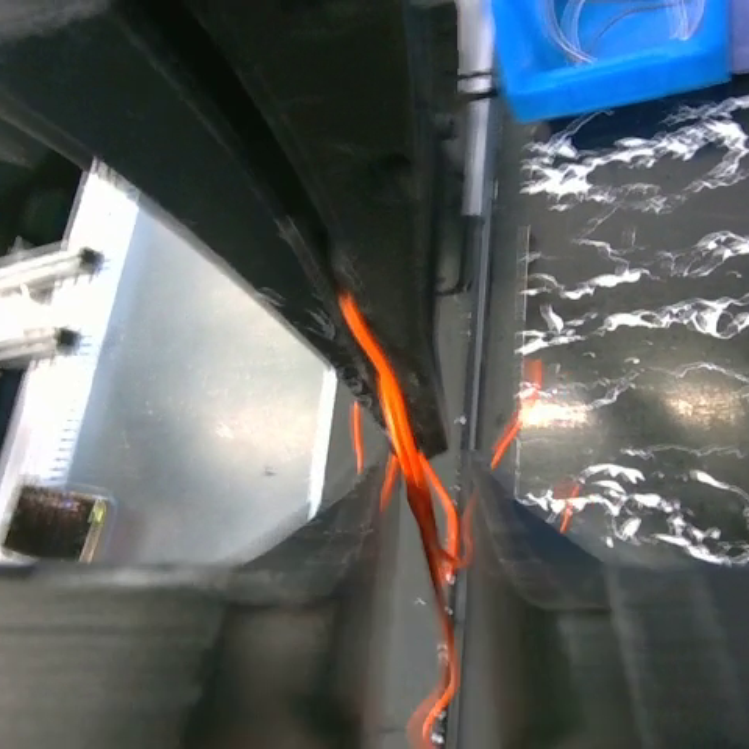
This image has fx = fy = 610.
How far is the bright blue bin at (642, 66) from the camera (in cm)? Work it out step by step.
Physical size ~ 15.9 cm
Edges: (498, 60), (731, 60)
Size in pixels = 731 - 498 = 233 px
Distance = focal length * physical size / size in pixels = 610 * 15.9 / 233 = 41.6 cm
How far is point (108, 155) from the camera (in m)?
0.077
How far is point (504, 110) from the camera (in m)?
0.533
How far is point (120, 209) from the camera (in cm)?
75.9
